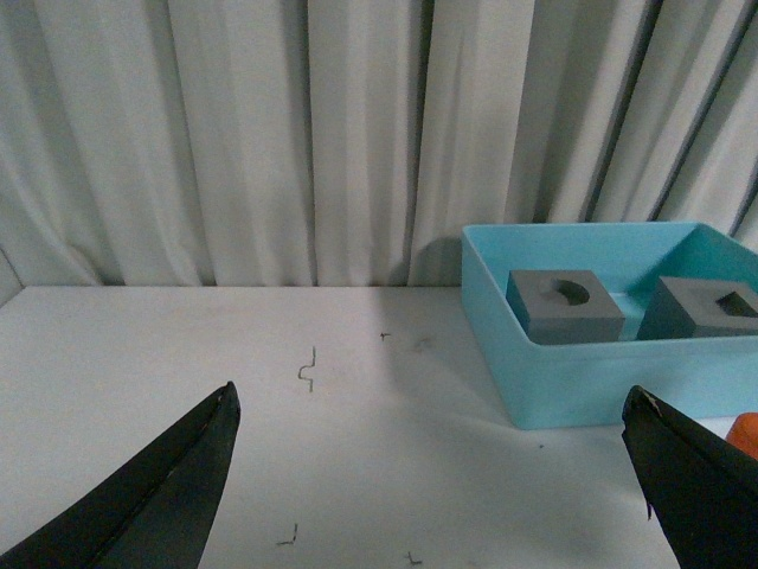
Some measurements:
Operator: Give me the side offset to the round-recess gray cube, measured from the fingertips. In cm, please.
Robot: Right: 16.4 centimeters.
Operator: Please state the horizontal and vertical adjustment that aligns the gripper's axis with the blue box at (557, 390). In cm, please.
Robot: Right: 14.4 centimeters; down: 20.4 centimeters.
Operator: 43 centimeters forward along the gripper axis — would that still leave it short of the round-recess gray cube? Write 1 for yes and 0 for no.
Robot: 0
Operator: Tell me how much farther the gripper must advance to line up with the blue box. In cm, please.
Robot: 22.8 centimeters.
